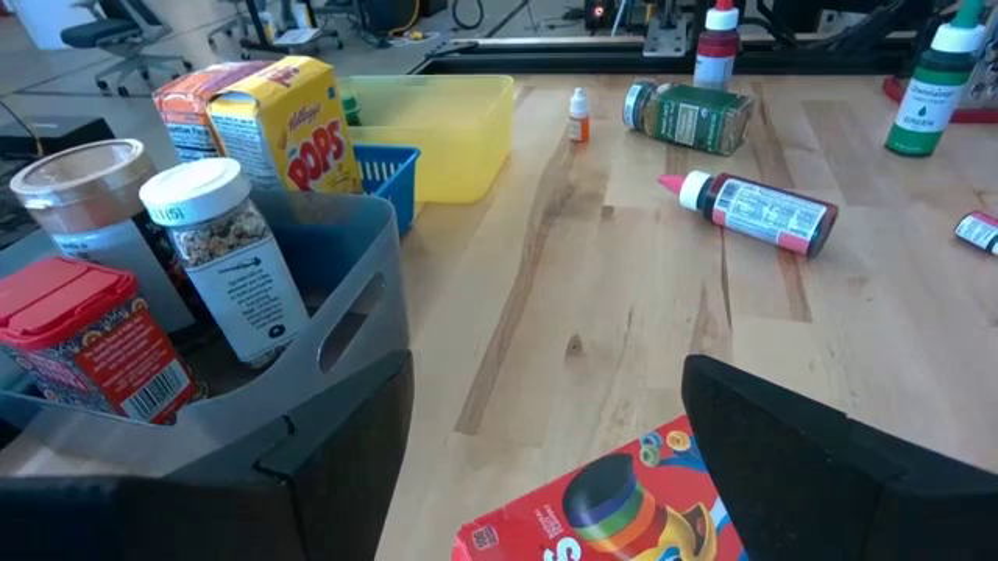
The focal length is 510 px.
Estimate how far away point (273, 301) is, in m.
0.262
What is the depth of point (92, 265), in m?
0.230
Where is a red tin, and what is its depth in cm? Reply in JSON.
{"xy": [94, 337], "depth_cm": 20.8}
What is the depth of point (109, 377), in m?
0.216
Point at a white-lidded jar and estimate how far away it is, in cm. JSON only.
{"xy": [226, 267], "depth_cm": 24.0}
